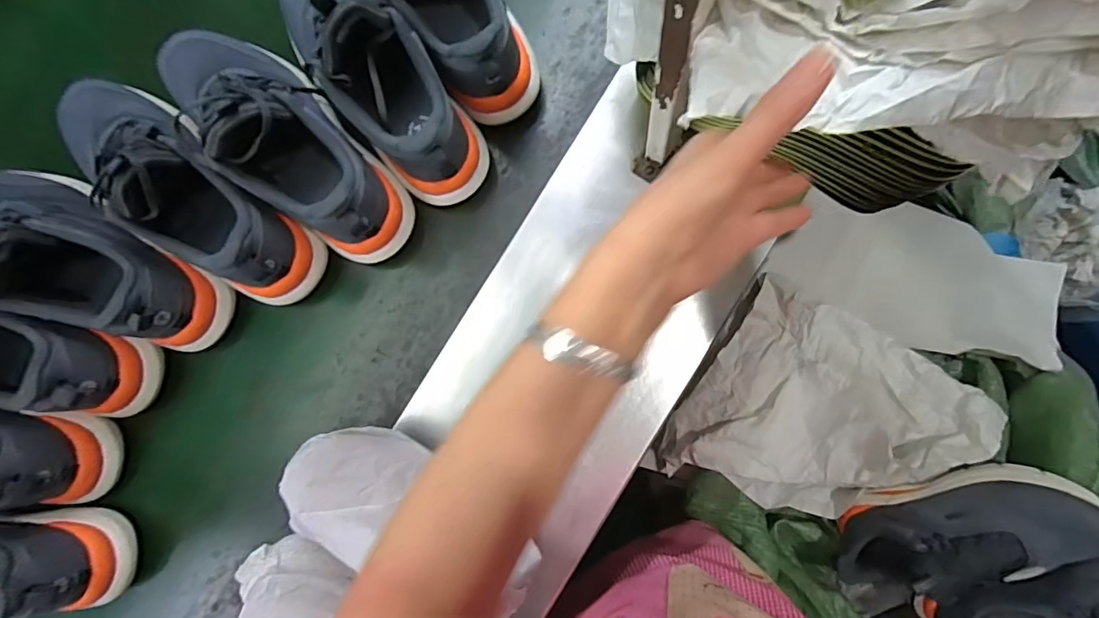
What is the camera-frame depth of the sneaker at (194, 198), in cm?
48.1
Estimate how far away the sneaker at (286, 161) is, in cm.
48.6
